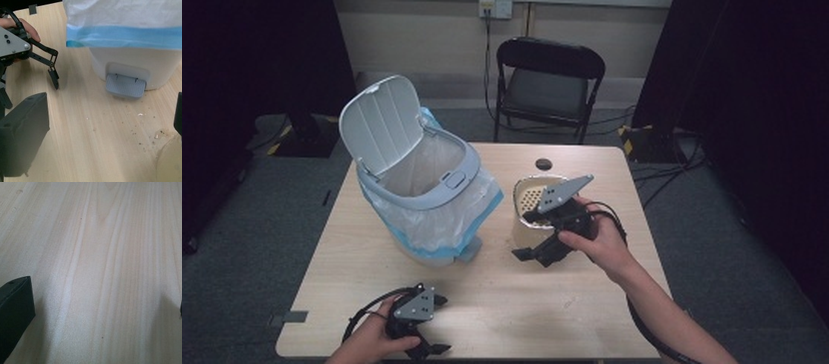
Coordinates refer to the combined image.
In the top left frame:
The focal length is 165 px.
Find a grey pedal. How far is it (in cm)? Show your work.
Position in the image: (126, 86)
Edges: (106, 82), (144, 90)
Span in pixels = sqrt((144 - 106)**2 + (90 - 82)**2) = 39 px
Real span ~ 6.7 cm
Distance from the camera = focal length * real span / span in pixels = 165 * 6.7 / 39 = 28.3 cm
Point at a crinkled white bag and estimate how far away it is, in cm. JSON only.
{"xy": [148, 19], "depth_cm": 14.2}
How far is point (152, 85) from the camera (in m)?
0.297
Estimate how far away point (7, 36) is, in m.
0.233
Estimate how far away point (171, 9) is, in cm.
13.0
